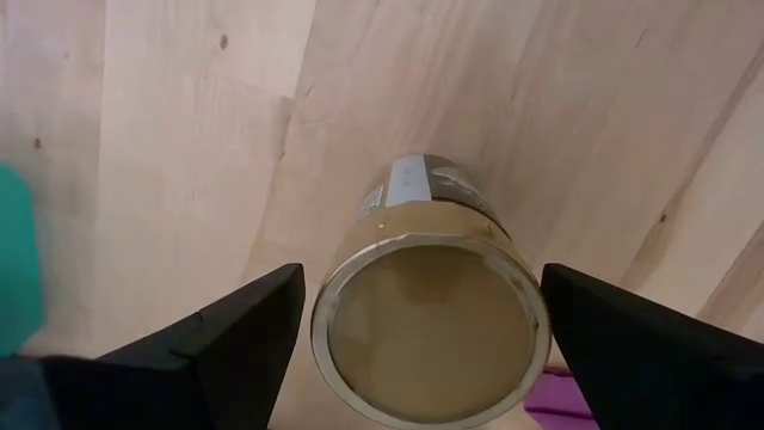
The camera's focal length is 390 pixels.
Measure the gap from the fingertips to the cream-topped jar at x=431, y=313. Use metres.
0.019
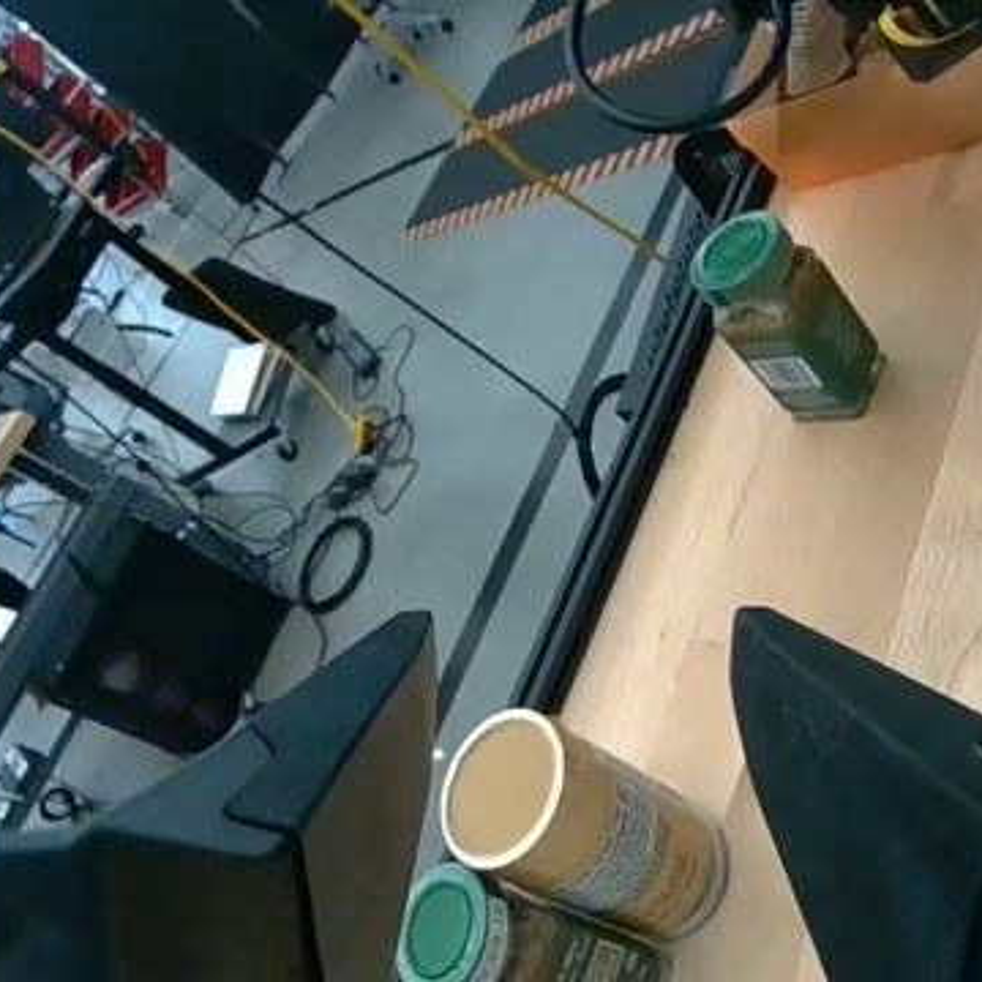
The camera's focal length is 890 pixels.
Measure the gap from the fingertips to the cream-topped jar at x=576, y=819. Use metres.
0.211
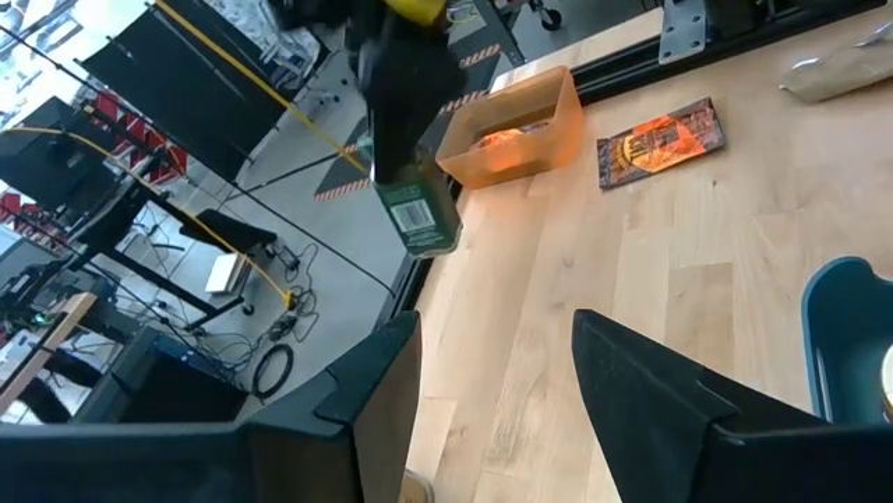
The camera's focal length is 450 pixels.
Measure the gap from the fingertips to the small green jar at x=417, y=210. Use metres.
0.240
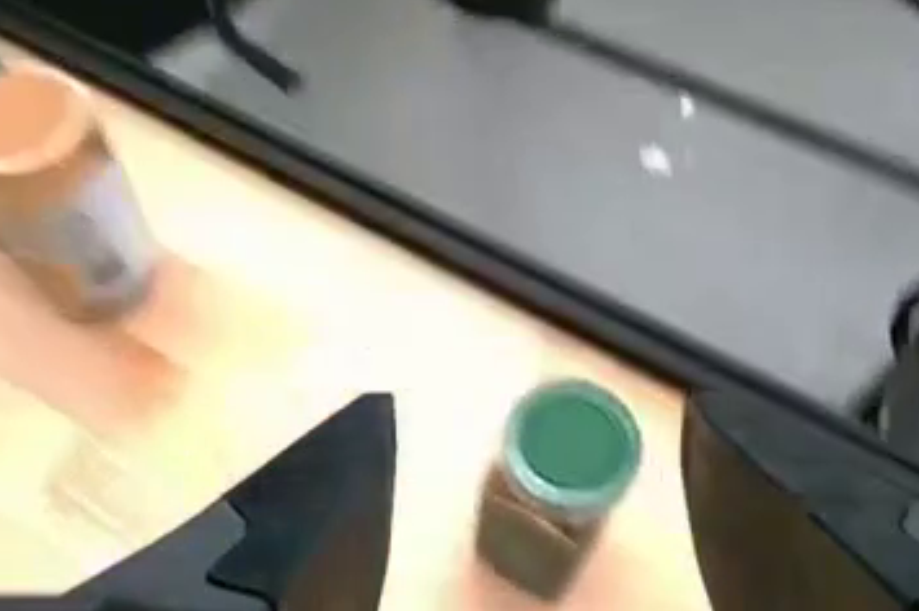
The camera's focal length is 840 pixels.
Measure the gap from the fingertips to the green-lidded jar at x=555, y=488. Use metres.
0.157
